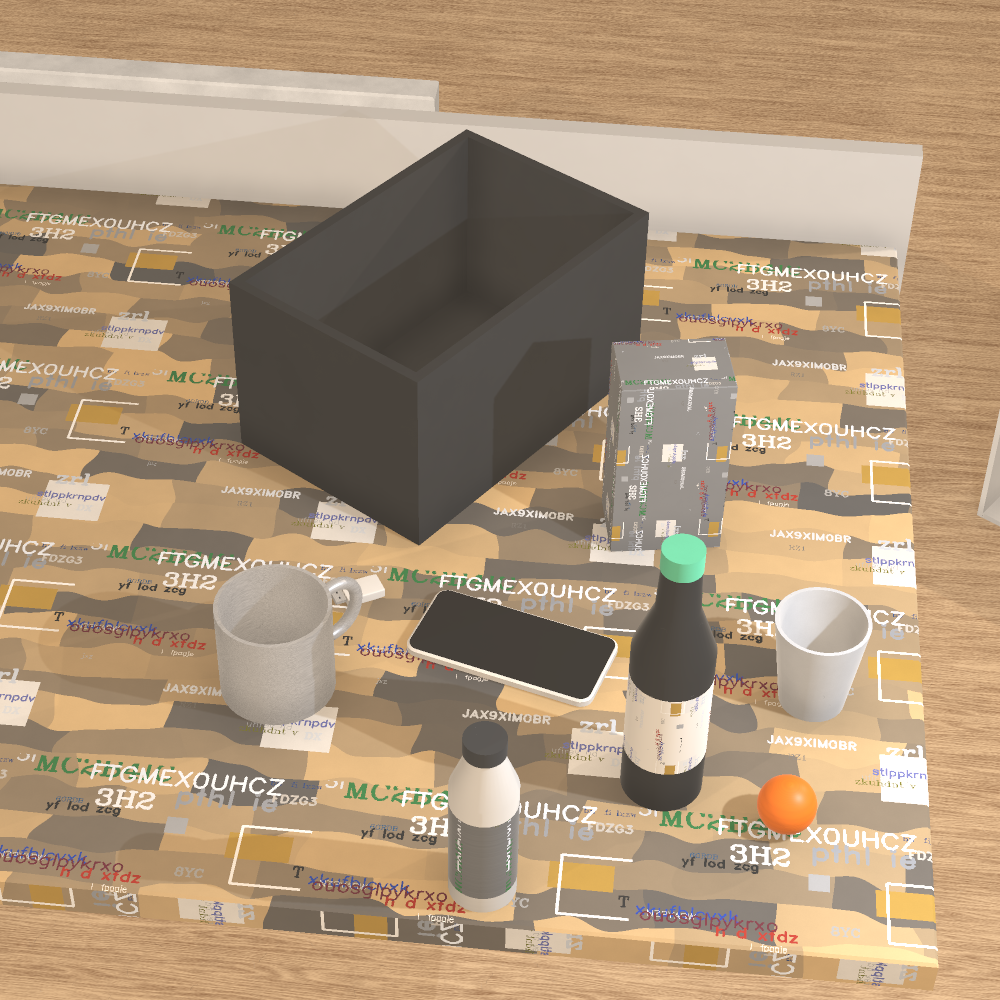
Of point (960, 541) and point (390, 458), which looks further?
point (960, 541)

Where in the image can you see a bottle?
[670, 685]

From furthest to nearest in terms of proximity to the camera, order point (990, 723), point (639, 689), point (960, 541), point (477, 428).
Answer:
point (960, 541) > point (990, 723) > point (477, 428) > point (639, 689)

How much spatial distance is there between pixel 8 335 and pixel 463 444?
1.570ft

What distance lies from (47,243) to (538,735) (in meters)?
0.774

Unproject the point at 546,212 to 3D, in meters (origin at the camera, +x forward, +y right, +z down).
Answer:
(1.932, 0.041, -0.251)

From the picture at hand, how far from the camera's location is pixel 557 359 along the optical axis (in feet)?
6.065

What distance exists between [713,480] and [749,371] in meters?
0.251

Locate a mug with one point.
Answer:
[279,618]

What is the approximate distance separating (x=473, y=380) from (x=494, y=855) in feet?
1.405

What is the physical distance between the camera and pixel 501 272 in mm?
2012

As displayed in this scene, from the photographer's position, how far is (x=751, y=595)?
176.4 cm

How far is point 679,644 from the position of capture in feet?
4.900

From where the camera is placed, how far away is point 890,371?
1982 millimetres

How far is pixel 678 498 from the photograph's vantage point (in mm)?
1765

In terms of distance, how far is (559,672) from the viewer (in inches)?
66.35

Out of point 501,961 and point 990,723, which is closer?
point 501,961

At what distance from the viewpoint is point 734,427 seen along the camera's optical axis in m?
1.920

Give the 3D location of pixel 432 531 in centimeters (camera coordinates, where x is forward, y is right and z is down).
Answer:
(180.8, -5.5, 2.6)
